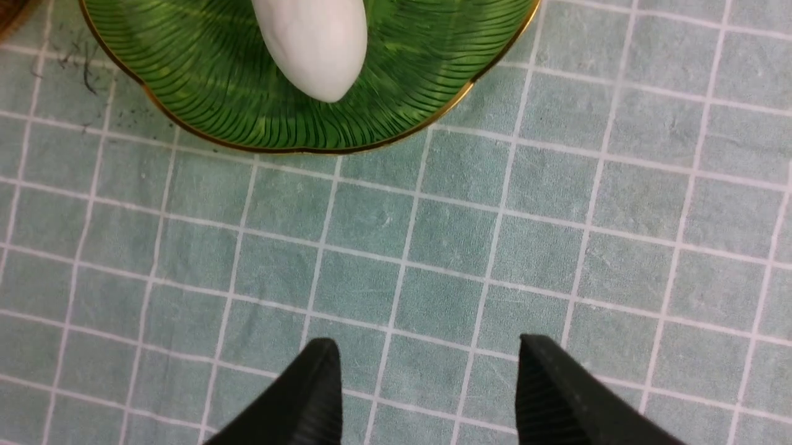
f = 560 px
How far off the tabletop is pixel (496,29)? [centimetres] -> 2.4
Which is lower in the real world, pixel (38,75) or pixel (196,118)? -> pixel (38,75)
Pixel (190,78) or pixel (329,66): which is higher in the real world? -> pixel (329,66)
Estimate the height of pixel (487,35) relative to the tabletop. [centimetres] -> 2.2
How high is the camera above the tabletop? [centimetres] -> 31.8
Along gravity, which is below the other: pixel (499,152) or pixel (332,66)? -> pixel (499,152)
